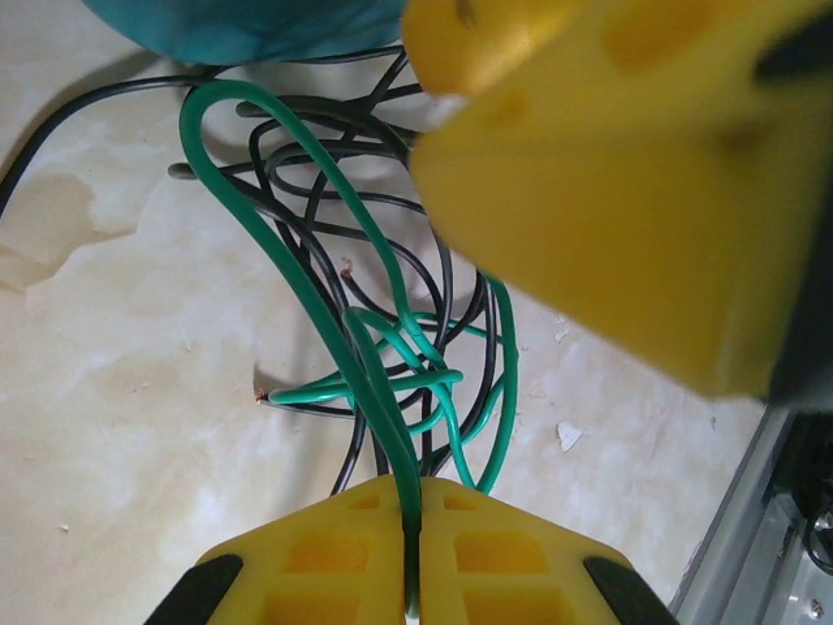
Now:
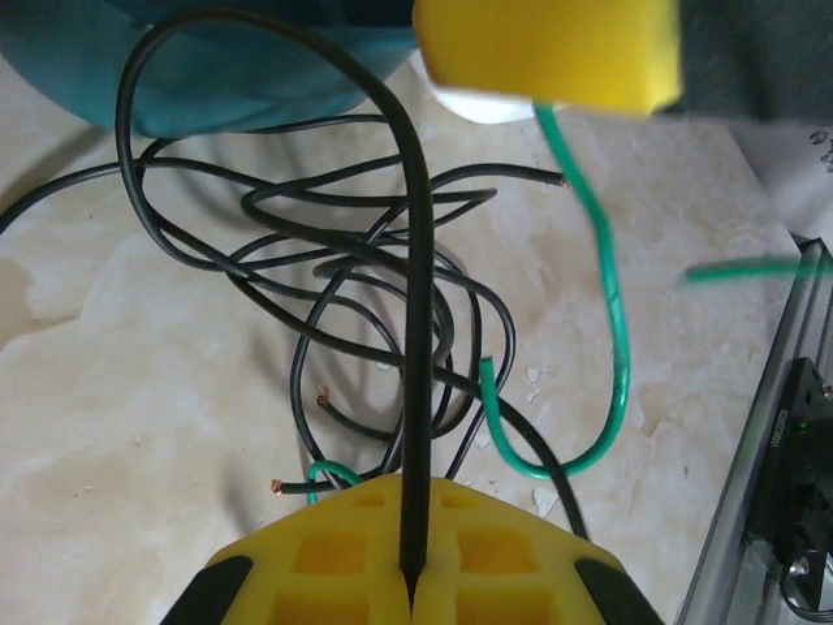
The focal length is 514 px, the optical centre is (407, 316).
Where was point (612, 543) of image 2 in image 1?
[632, 481]
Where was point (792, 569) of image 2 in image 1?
[816, 524]
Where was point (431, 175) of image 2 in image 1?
hidden
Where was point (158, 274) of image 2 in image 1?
[206, 195]
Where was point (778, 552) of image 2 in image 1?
[803, 507]
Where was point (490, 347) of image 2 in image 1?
hidden
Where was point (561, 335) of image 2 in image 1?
hidden
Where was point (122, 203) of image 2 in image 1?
[173, 128]
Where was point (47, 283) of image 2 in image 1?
[107, 198]
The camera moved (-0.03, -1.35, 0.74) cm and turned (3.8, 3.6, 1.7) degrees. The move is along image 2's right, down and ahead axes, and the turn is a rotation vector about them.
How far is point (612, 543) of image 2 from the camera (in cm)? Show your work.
Same point in image 1: (632, 481)
Lens distortion: small
With the camera's turn undone = (632, 481) rotated by (-3.8, -3.6, -1.7) degrees = (604, 508)
Parallax in y = 508 - 543 = -35 px
Pixels from centre = 508 - 316 = 192 px
Depth = (focal length * move down - pixels from centre * move ahead) / parallax = (514 * (-1.35) - 192 * 0.74) / (-35) = (-693.9 - 142.08) / (-35) = -835.98 / (-35) = 23.9 cm
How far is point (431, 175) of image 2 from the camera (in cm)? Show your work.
Same point in image 1: hidden, so can't triangulate
Depth by eye ≈ 24.6 cm
